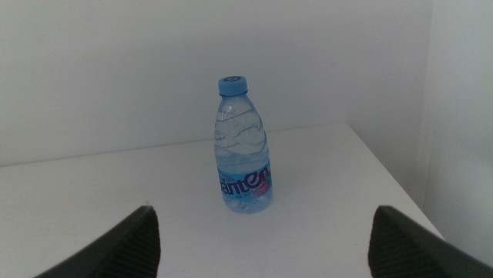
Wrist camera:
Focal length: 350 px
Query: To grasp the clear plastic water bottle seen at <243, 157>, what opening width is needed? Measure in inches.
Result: 2.4
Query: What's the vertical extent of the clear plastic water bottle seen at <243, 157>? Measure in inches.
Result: 6.5
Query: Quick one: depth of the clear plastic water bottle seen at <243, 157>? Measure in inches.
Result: 15.7
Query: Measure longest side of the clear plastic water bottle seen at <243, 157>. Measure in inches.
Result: 6.6
